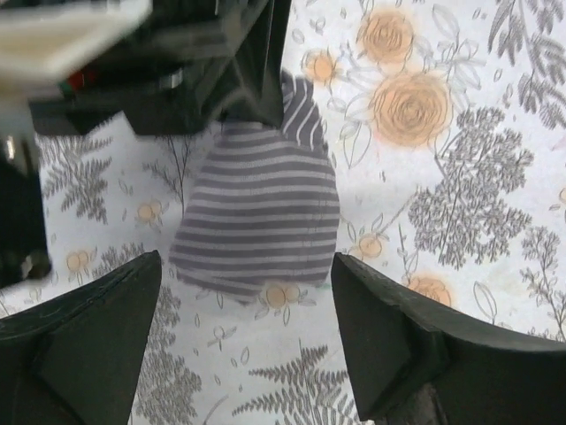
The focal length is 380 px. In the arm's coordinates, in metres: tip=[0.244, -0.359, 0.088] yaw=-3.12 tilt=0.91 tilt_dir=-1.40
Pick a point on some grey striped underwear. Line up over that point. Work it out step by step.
Grey striped underwear: at (256, 238)
Where the gripper would land: (262, 254)
Offset right in the image ≈ -0.004 m
Offset up in the image ≈ 0.008 m
Image right, in the arm's axes = (cos(yaw), sin(yaw)) = (cos(-3.12), sin(-3.12)) = (-1.000, -0.022)
Image up, in the arm's axes = (-sin(yaw), cos(yaw)) = (0.022, -1.000)
Move = offset right × image right + offset up × image up = -0.004 × (-1.000, -0.022) + 0.008 × (0.022, -1.000) = (0.004, -0.008) m
New position = tip + move = (0.244, -0.359) + (0.004, -0.008) = (0.248, -0.367) m
Distance to move = √(0.004² + (-0.008)²) = 0.009 m
Lined up already (within 0.02 m)? 0.009 < 0.02, so yes
